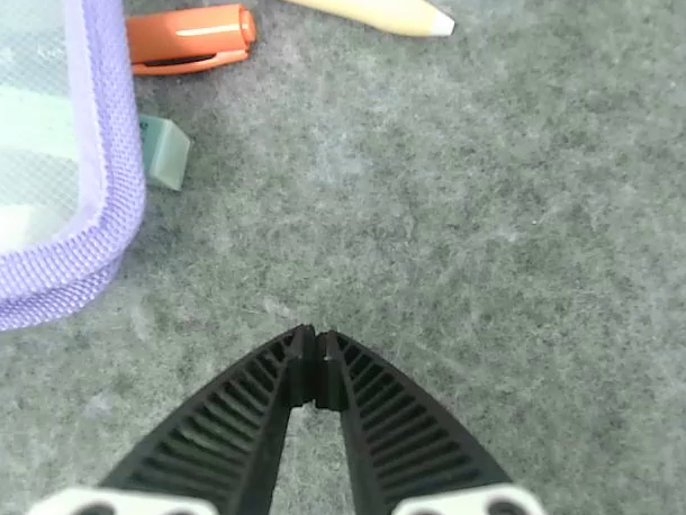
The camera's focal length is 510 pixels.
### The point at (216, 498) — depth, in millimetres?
The z-distance from the camera to the point at (216, 498) is 79 millimetres.

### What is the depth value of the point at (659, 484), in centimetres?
The depth of the point at (659, 484) is 12.3 centimetres.

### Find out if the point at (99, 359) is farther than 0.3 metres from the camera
nope

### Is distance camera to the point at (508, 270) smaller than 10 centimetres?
nope

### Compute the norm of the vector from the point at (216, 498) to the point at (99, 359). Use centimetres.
Straight-line distance, the point at (216, 498) to the point at (99, 359): 7.8 centimetres.

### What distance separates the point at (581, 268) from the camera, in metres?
The distance from the camera to the point at (581, 268) is 0.132 metres.

